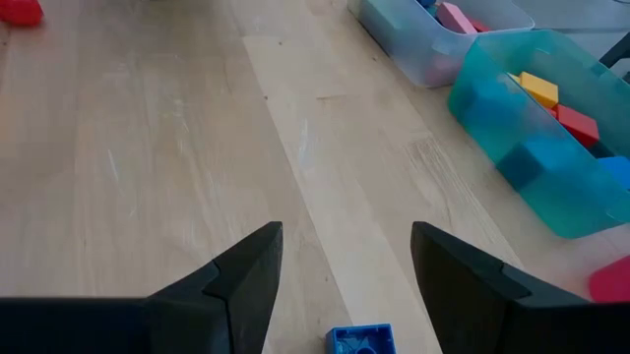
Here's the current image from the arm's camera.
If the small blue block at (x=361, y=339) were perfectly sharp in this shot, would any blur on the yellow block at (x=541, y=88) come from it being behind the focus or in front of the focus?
behind the focus
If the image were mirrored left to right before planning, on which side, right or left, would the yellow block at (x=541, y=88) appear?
left
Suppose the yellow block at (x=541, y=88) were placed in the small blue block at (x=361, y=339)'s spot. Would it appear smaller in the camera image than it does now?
no
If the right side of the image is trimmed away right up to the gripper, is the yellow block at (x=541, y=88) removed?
yes
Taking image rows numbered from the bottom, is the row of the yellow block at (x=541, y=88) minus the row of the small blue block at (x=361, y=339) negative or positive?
positive
